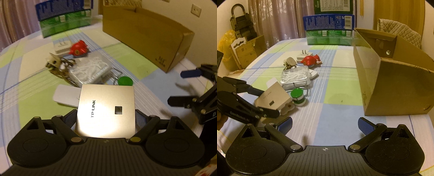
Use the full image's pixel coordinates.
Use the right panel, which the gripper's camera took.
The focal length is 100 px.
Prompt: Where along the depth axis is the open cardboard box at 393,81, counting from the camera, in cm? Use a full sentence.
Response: The range from the camera to the open cardboard box at 393,81 is 13.4 cm.

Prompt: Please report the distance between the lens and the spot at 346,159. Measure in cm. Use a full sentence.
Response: The depth of the spot at 346,159 is 4.7 cm.

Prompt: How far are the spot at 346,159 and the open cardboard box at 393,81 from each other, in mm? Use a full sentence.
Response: Between the spot at 346,159 and the open cardboard box at 393,81, the distance is 142 mm.

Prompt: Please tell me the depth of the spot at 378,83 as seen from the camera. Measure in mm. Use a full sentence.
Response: Seen from the camera, the spot at 378,83 lies at a depth of 144 mm.

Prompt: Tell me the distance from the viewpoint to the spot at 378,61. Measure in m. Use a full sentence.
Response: The spot at 378,61 is at a depth of 0.123 m.

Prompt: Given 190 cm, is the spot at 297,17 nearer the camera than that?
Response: yes

